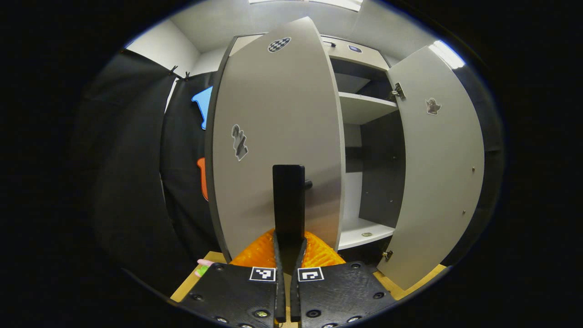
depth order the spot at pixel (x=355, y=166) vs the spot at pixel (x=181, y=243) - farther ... The spot at pixel (x=181, y=243).
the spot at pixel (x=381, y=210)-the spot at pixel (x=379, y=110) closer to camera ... The spot at pixel (x=379, y=110).
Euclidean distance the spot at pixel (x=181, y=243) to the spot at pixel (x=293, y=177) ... 1.102 metres.
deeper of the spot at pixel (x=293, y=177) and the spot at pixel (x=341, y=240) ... The spot at pixel (x=341, y=240).
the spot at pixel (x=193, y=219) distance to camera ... 0.690 metres.
